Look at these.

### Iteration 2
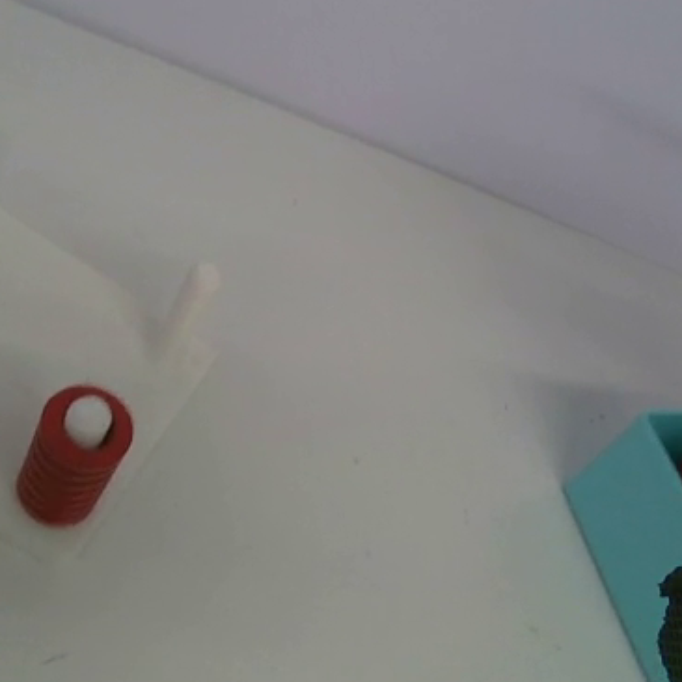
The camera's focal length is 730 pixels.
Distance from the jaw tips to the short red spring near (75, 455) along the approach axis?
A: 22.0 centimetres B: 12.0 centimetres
B

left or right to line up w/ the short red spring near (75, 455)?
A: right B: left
B


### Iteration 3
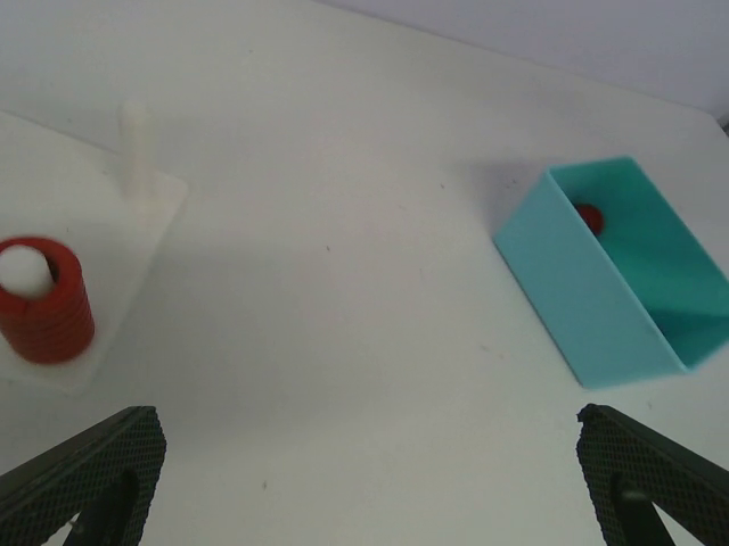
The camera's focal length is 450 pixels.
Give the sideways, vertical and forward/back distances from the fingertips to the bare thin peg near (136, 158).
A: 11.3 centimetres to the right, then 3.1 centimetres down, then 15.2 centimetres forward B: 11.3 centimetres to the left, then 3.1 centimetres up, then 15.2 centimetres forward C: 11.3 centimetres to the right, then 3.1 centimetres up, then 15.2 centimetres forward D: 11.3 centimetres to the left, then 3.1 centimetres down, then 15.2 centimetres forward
B

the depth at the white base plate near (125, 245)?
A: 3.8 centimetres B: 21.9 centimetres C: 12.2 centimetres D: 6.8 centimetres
B


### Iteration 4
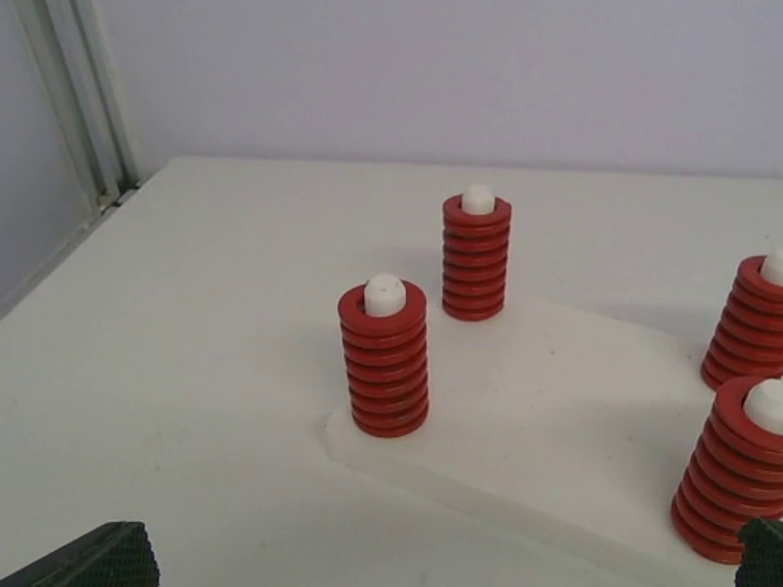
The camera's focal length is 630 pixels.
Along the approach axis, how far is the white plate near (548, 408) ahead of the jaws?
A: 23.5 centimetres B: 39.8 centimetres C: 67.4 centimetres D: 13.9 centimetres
D

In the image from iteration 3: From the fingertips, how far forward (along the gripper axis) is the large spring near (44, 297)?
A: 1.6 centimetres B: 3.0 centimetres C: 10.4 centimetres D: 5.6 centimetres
D

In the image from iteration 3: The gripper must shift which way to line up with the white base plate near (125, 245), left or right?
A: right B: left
B

